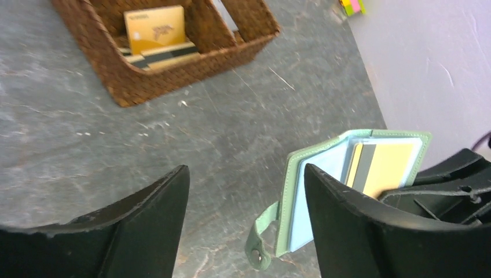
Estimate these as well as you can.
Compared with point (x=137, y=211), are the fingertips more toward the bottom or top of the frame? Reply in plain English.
The fingertips are closer to the top edge than point (x=137, y=211).
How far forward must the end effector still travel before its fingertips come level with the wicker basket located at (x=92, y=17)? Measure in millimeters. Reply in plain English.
Something like 156 millimetres.
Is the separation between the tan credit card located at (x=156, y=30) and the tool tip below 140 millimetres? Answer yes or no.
no
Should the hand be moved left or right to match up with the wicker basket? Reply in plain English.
Easy: left.
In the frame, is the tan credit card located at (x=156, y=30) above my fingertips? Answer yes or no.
Yes.
